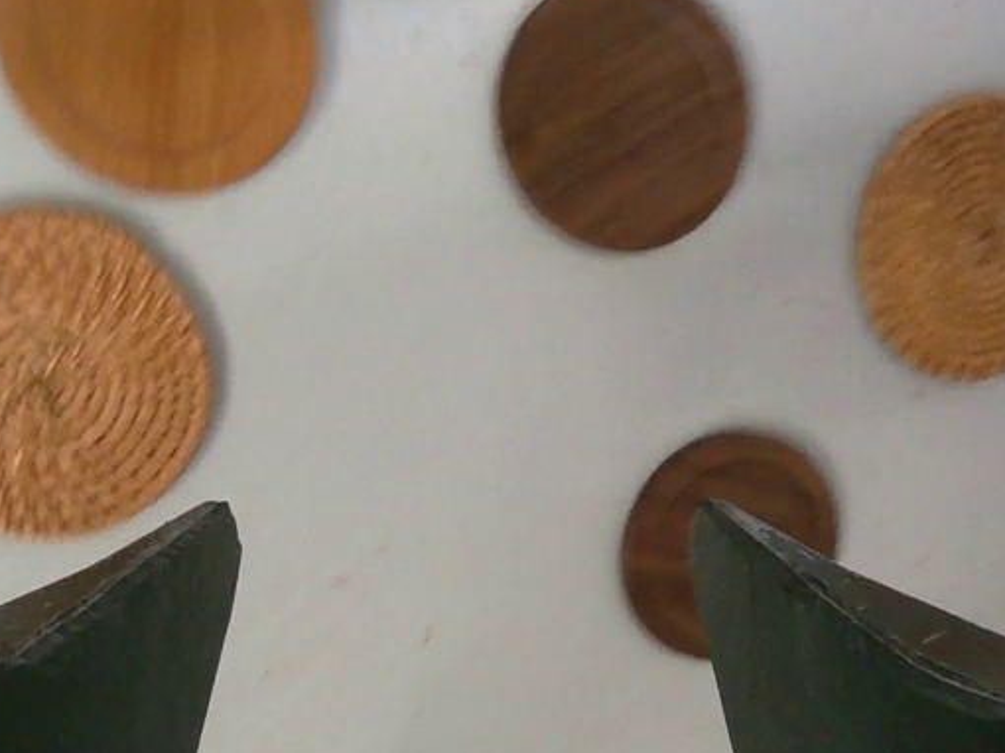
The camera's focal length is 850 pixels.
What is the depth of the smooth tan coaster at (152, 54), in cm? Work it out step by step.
Actual size ≈ 8.8 cm
Opposite edges: (0, 68), (318, 68)
Apparent size = 318 − 0 = 318 px
Depth = focal length × actual size / apparent size = 850 × 8.8 / 318 = 23.5 cm
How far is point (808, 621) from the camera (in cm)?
9.8
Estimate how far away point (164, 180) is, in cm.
25.0
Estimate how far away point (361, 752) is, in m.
0.301
